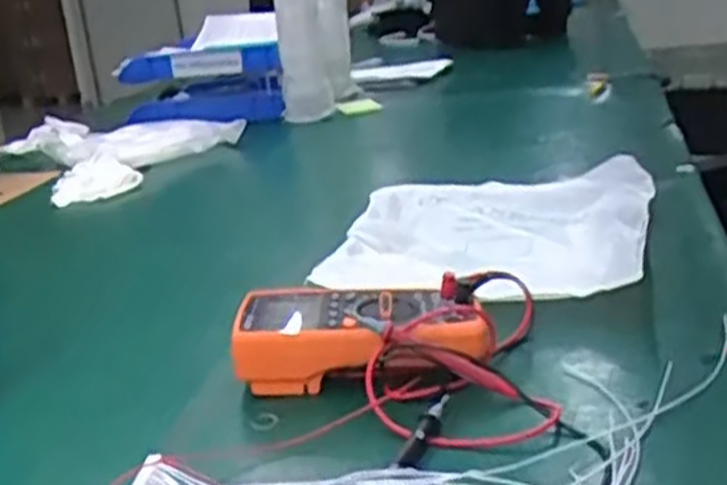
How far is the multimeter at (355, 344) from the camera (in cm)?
67.0
